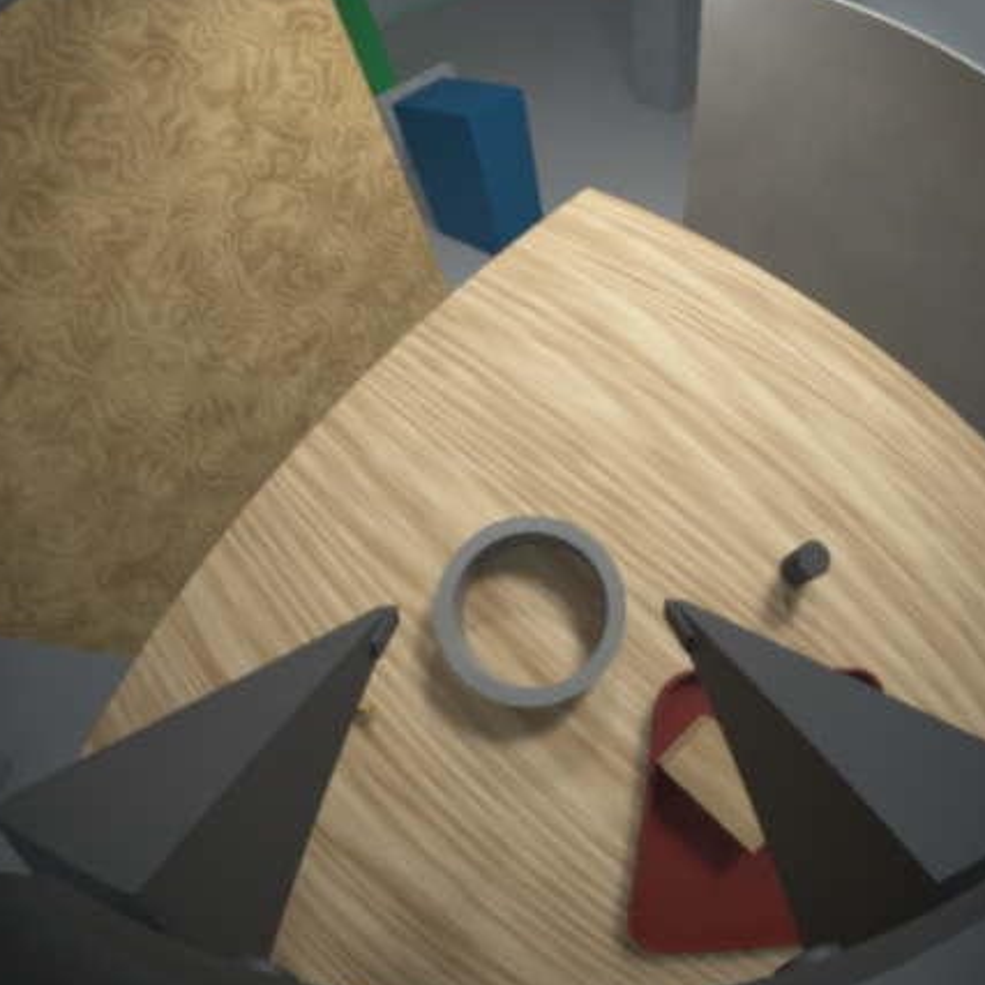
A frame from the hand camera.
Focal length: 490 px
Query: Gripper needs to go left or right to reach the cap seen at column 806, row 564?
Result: Right, that's it.
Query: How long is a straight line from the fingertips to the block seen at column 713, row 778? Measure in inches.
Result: Around 5.8 in, I'd say.
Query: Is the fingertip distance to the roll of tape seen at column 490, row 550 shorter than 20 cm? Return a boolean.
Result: true
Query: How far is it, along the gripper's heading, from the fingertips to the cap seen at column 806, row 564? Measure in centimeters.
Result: About 8.8 cm along the axis.
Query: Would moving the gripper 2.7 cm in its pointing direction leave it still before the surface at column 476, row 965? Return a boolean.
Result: false
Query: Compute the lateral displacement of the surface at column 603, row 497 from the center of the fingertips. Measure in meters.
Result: It comes to 0.041 m to the right.
